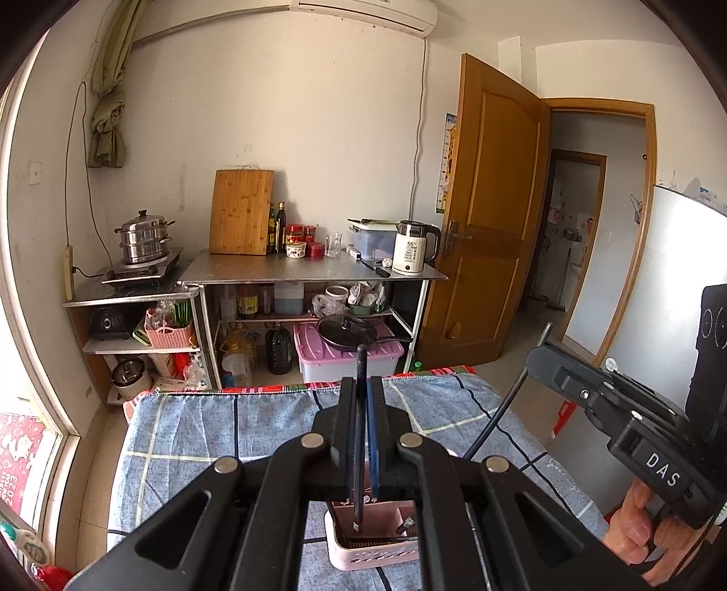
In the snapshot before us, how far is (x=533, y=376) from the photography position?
0.122 meters

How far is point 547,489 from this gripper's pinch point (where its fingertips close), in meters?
0.466

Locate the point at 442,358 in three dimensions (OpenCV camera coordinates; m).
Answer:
(0.531, 0.293, 1.713)

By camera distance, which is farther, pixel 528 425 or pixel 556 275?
pixel 556 275

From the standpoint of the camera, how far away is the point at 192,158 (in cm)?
106.5

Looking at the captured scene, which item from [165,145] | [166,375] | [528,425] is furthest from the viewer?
[528,425]

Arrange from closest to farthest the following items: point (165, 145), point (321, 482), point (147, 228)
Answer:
point (321, 482)
point (147, 228)
point (165, 145)

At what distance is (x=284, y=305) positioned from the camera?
4.696 feet

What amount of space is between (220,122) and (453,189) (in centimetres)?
122.0

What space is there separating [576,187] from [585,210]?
349 millimetres

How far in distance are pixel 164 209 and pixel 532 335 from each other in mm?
3151

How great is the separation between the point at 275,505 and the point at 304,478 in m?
0.014

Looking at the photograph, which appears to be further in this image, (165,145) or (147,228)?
(165,145)

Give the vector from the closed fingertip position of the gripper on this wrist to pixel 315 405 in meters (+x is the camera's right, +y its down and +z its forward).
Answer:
(-0.082, 0.139, 0.372)

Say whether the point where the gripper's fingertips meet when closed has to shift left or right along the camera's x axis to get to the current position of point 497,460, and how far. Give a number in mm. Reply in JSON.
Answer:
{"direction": "right", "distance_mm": 39}

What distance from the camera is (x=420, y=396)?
55.5 centimetres

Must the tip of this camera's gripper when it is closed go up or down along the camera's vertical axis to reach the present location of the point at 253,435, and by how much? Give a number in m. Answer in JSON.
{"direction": "down", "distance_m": 0.171}

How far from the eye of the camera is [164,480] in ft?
0.946

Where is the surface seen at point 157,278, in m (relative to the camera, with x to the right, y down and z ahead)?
(-0.778, -0.133, 0.872)

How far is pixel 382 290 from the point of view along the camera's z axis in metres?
1.570

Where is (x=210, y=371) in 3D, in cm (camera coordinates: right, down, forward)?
(-67.7, 26.7, 112.3)

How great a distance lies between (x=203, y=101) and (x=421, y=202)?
1383 millimetres

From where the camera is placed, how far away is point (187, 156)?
3.446 feet

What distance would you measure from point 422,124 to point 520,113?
2.025 feet

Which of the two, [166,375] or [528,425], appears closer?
[166,375]

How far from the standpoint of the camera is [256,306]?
1384 millimetres

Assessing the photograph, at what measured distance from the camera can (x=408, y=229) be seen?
117.1 centimetres
